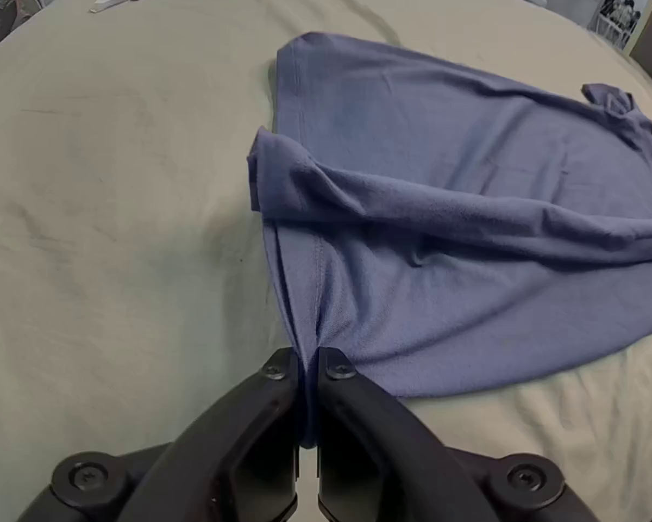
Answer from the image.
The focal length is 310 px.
Camera distance of pixel <576, 242>?
About 7.2 inches
What's the depth of pixel <252, 368> in this frame?
About 5.7 inches
I want the one farther from the camera, pixel <182, 342> or pixel <349, 232>.
Pixel <349, 232>
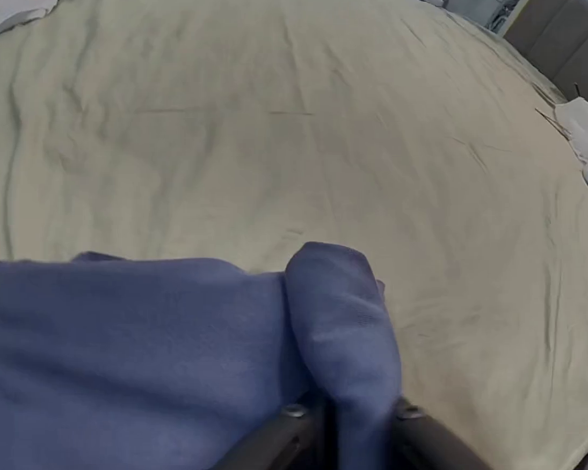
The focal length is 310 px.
Camera distance of pixel <289, 134>?
About 9.9 inches
What's the depth of pixel <446, 81> in this frame?
About 15.7 inches
I want the one farther from the camera, pixel <357, 171> or pixel <459, 373>.
Pixel <357, 171>
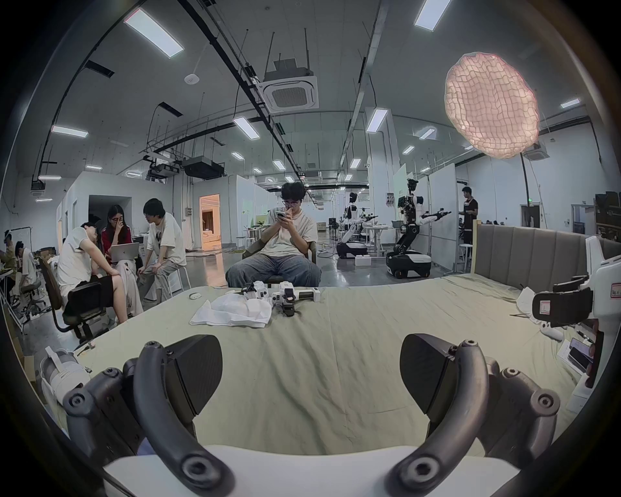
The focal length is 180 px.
Camera distance of pixel <426, 141>?
About 220.7 inches
What's the depth of pixel <347, 165> in this frame?
About 276.6 inches
I want the one farther from the camera, pixel <296, 126> or pixel <318, 397>.
Pixel <296, 126>
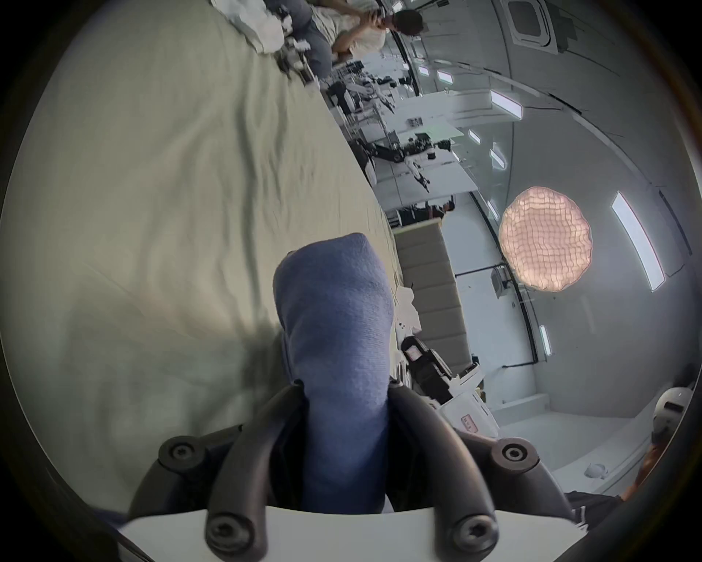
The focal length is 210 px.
Camera distance of pixel <485, 254>?
About 239.1 inches
What's the depth of pixel <433, 312> in this frame?
About 45.9 inches
I want the one farther from the camera, pixel <505, 130> or pixel <440, 289>.
Pixel <505, 130>
